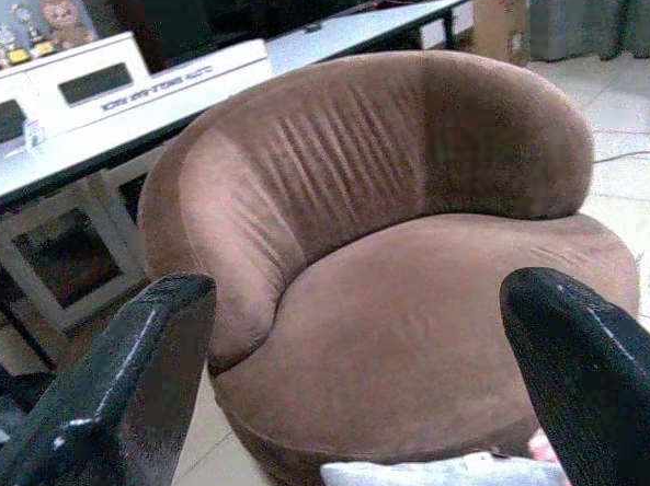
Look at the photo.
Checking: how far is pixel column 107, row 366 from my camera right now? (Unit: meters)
0.064

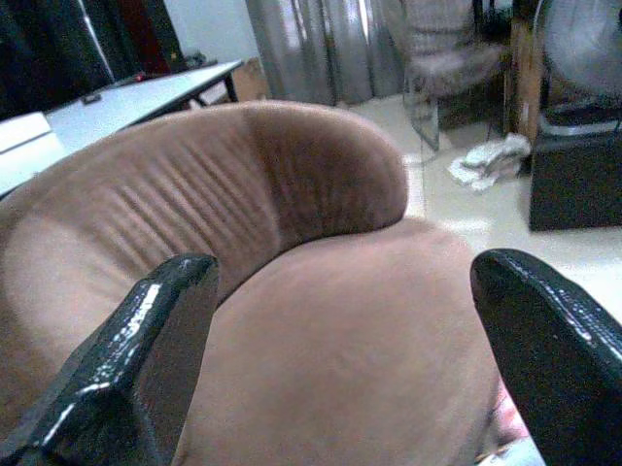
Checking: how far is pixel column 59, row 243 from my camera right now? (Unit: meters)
0.612

